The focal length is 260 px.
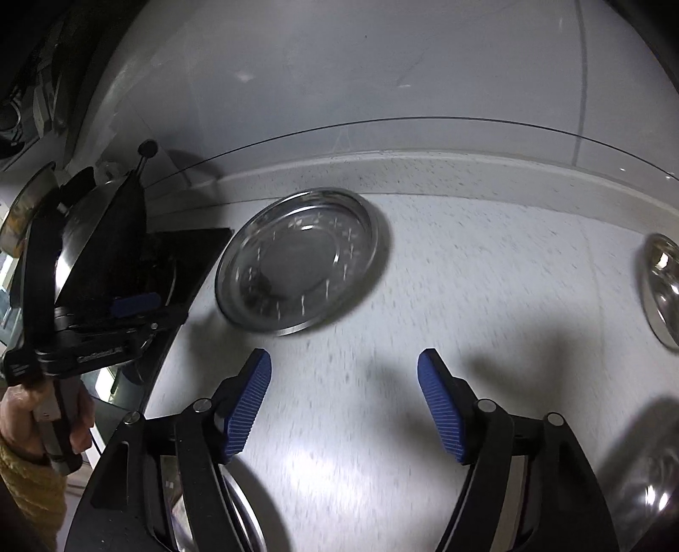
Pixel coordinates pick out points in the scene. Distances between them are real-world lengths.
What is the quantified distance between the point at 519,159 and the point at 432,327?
8.19 inches

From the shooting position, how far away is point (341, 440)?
15.9 centimetres

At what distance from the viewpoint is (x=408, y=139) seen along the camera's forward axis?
24.9 cm

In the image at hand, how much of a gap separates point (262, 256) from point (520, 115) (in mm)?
324

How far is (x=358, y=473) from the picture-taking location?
5.61 inches

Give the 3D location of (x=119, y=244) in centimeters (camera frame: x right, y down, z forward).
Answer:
(-26.1, -4.9, 21.9)

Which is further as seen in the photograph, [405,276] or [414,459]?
[405,276]

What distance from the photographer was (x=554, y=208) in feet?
0.665

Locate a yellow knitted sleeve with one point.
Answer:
(25, 488)

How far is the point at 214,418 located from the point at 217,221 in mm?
375

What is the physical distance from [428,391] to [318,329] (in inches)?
5.02

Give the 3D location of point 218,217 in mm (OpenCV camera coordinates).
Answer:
(-205, -115, 386)

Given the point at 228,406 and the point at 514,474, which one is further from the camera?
the point at 514,474

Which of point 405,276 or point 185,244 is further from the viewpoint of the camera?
point 185,244

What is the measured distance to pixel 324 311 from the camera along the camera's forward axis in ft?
0.671

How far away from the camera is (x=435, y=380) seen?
0.095 meters

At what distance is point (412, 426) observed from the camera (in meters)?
0.151

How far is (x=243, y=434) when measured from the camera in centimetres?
7.9
